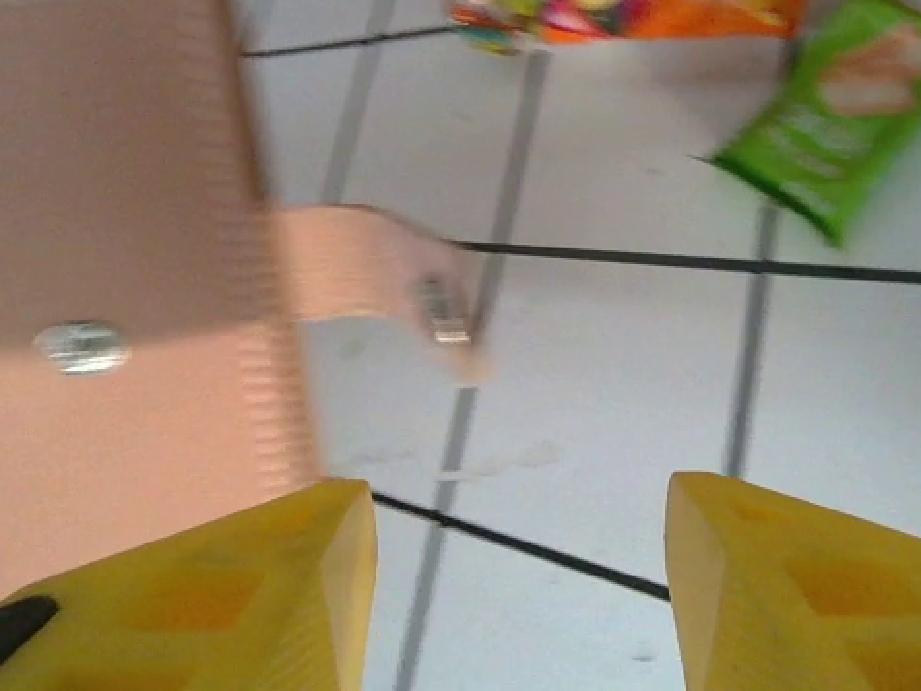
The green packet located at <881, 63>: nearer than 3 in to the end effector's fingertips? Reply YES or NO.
NO
